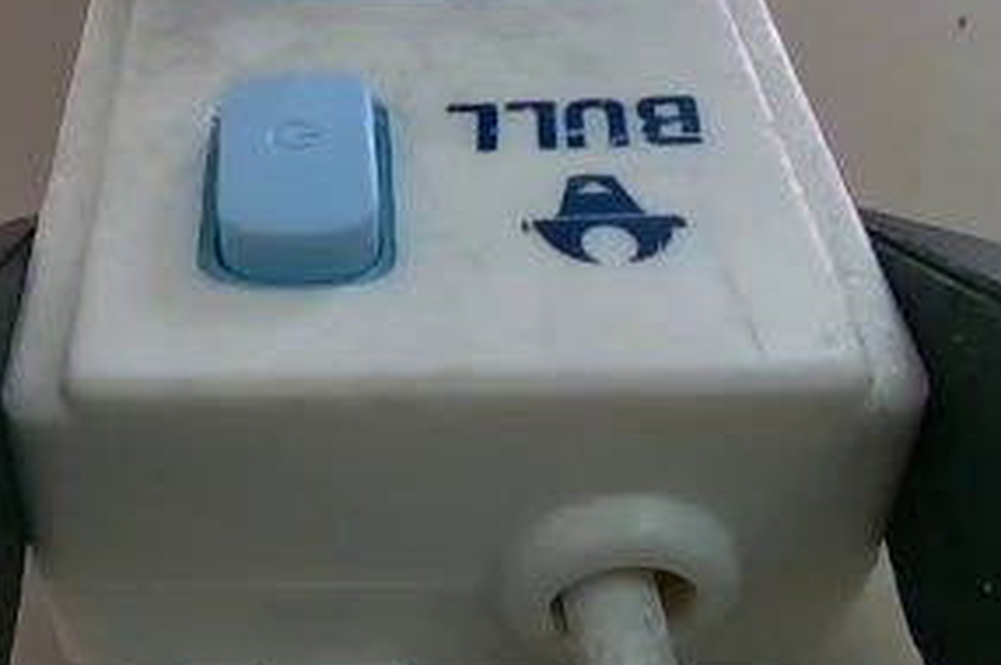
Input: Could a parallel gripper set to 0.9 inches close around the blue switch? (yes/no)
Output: Yes.
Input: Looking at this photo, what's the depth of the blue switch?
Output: 3.6 inches.
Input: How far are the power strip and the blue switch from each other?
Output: 0.5 inches.
